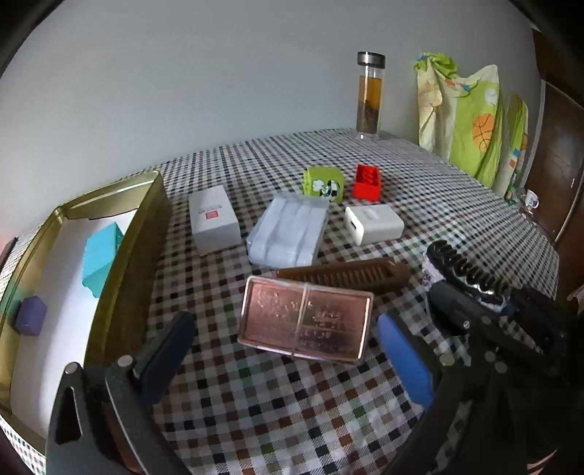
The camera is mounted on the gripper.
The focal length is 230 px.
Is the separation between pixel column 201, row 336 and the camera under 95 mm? Nope
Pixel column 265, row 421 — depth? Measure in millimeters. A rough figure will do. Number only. 95
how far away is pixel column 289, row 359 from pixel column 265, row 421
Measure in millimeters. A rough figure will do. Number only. 41
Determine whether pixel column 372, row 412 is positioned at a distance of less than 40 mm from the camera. Nope
